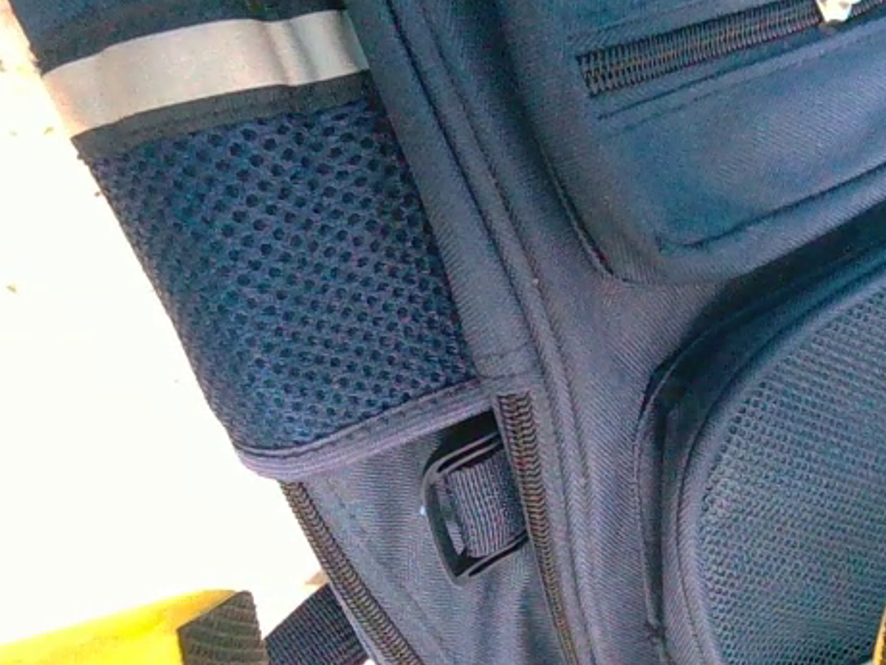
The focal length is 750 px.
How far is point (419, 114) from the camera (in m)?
0.12
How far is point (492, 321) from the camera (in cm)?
13.4
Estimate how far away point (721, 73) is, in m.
0.14
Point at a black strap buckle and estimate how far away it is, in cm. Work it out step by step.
Pixel: (467, 502)
Edge pixels: (426, 511), (513, 482)
Size in the image = √((513 − 426)² + (511 − 482)²) = 92 px
True size ≈ 1.9 cm
Depth = focal length × true size / size in the image = 750 × 1.9 / 92 = 15.5 cm
